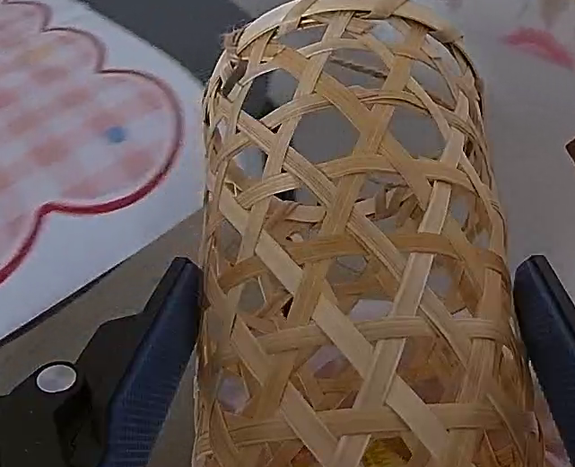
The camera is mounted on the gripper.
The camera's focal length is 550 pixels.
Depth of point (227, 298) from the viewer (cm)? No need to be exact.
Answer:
11
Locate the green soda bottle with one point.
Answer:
not in this picture
